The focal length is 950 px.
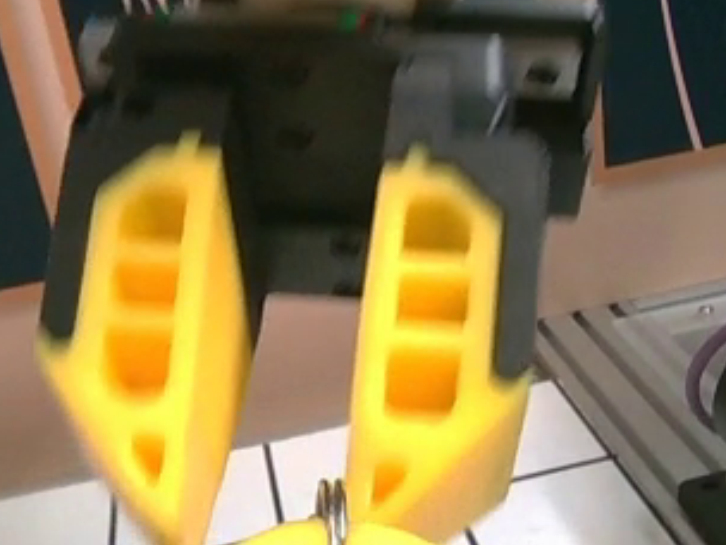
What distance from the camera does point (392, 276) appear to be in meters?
0.143

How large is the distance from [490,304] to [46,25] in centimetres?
51.5

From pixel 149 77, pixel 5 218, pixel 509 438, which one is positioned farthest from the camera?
pixel 5 218

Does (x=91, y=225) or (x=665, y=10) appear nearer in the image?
(x=91, y=225)

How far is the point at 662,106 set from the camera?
2.241 feet

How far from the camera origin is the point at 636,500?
1.758 feet

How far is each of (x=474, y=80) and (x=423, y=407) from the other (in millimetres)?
54

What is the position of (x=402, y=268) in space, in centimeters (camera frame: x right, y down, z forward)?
(0.6, -0.1, 14.4)

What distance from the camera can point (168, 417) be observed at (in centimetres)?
13.7

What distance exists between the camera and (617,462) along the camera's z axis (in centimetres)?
56.9

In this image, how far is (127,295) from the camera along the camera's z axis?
0.494ft

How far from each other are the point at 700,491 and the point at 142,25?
45.2 centimetres

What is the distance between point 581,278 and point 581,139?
555 mm

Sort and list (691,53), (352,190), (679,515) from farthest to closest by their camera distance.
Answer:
(691,53) → (679,515) → (352,190)

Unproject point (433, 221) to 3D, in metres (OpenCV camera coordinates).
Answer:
(0.011, -0.008, 0.151)

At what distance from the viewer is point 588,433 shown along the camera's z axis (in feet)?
1.958

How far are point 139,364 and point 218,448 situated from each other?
0.066 ft

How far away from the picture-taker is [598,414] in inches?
24.17

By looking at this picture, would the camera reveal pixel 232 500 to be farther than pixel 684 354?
No

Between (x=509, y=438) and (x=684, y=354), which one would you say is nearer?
(x=509, y=438)

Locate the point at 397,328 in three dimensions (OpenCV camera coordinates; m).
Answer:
(0.005, 0.008, 0.142)

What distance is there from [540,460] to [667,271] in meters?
0.232

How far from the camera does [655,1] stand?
25.64 inches
